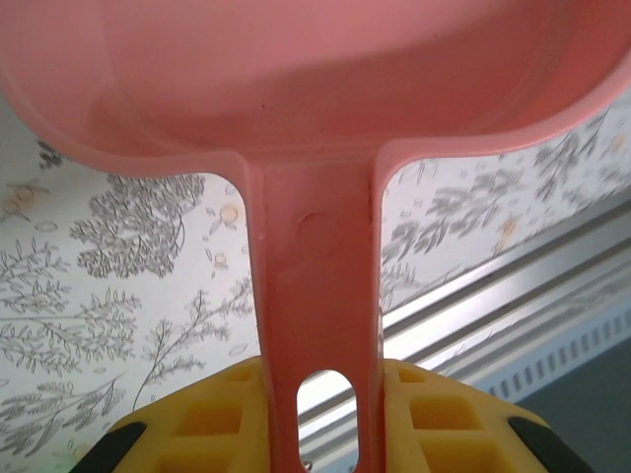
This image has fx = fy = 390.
**Question:** Compute the depth difference, point (493,365) minus the pink dustpan near (315,89).
(A) 91 mm
(B) 45 mm
(C) 22 mm
(D) 186 mm
**Answer:** (D) 186 mm

**Question:** Compute the depth difference, point (492,217) minus point (82,74).
(A) 45 mm
(B) 68 mm
(C) 104 mm
(D) 159 mm
**Answer:** (D) 159 mm

**Question:** Report the depth value at point (238,74).
(A) 204 mm
(B) 101 mm
(C) 24 mm
(D) 50 mm
**Answer:** (B) 101 mm

**Question:** Tell me how far into the scene point (240,62) sits, measured from the camera.
(A) 100 mm
(B) 21 mm
(C) 46 mm
(D) 218 mm
**Answer:** (A) 100 mm

**Question:** Estimate how far from the lens point (534,37) is.
(A) 47 mm
(B) 12 mm
(C) 24 mm
(D) 92 mm
**Answer:** (D) 92 mm

**Question:** Tell me how far into the scene point (294,26) sits, measured from the camera.
(A) 11 mm
(B) 22 mm
(C) 47 mm
(D) 97 mm
**Answer:** (D) 97 mm

